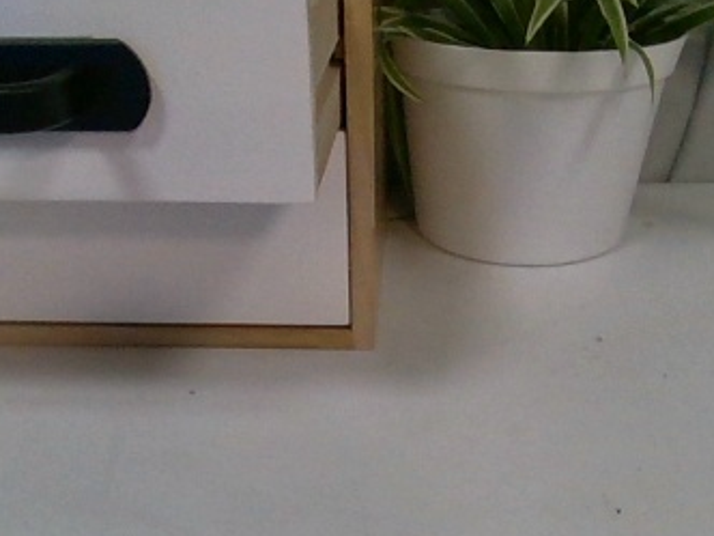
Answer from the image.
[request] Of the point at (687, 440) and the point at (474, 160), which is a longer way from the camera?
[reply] The point at (474, 160)
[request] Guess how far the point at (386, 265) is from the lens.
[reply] 54.5 centimeters
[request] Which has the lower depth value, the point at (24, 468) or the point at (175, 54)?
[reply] The point at (175, 54)
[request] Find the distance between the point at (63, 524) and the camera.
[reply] 32.9 centimeters
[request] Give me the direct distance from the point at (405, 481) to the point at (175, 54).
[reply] 18.5 centimeters
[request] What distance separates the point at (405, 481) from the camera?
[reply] 34.8 centimeters
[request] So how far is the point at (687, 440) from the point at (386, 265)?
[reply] 22.9 centimeters
